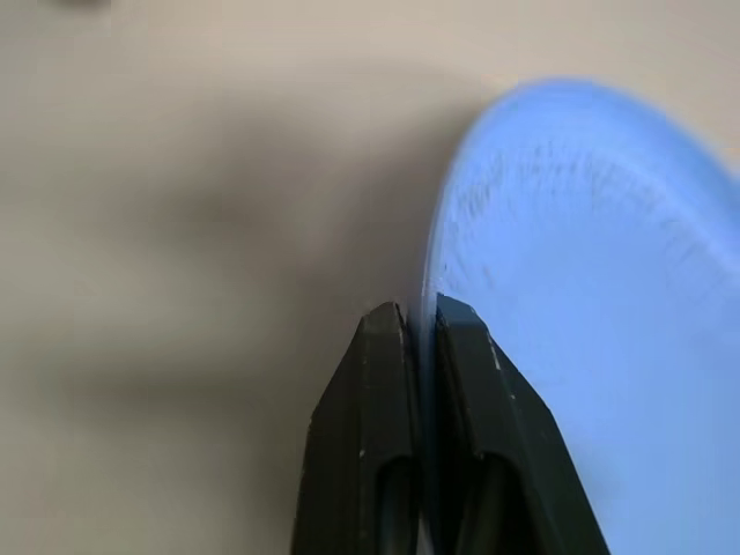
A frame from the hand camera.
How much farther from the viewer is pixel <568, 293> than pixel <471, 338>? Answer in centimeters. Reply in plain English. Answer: Pixel <568, 293> is 6.8 cm farther back.
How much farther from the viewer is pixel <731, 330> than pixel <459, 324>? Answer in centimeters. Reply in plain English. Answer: Pixel <731, 330> is 9.9 cm farther back.
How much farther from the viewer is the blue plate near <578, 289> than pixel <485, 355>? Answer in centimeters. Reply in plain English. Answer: The blue plate near <578, 289> is 7.4 cm farther back.
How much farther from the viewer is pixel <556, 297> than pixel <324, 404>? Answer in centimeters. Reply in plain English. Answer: Pixel <556, 297> is 7.2 cm farther back.
